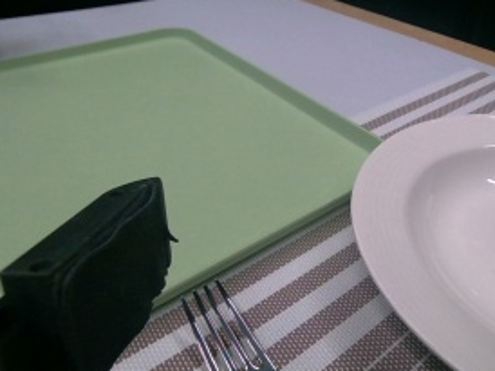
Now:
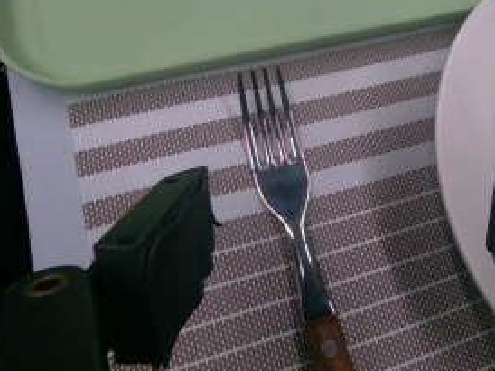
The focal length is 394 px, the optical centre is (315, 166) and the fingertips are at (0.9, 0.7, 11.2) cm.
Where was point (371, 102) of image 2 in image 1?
[311, 284]
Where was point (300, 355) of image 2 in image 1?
out of view
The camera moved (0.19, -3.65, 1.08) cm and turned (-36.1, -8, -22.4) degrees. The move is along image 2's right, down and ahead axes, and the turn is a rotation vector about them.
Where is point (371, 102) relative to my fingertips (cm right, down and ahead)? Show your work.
Match in image 1: (311, 284)
Lens distortion: small
Without the rotation = (311, 284) rotated by (36.1, 8, 22.4) degrees = (372, 34)
Disparity in y = 34 − 102 = -68 px
Pixels from centre = 34 − 166 = -132 px
Depth = (focal length × move down − pixels from centre × move ahead) / disparity = (394 × (-3.65) − (-132) × 1.08) / (-68) = (-1438.1 − (-142.56)) / (-68) = -1295.54 / (-68) = 19.1 cm
Right of the camera = (x − centre x) × depth / focal length = (371 − 315) × 19.1 / 394 = 2.7 cm
Down from the camera = (y − centre y) × depth / focal length = (102 − 166) × 19.1 / 394 = -3.1 cm
Offset = (right, down, depth) − fingertips = (2.7, -3.1, 19.1) − (0.9, 0.7, 11.2) = (1.8, -3.8, 7.9) cm
If I closed now, would that point be between the fingertips? no
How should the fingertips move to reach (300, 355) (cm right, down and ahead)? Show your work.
Match in image 1: out of view, so can't triangulate
Depth ≈ 15.7 cm
Right of the camera = (x − centre x) × depth / focal length = (300 − 315) × 15.7 / 394 = -0.6 cm
Down from the camera = (y − centre y) × depth / focal length = (355 − 166) × 15.7 / 394 = 7.5 cm
Offset = (right, down, depth) − fingertips = (-0.6, 7.5, 15.7) − (0.9, 0.7, 11.2) = (-1.5, 6.8, 4.5) cm
If I closed now, would that point be between the fingertips? no
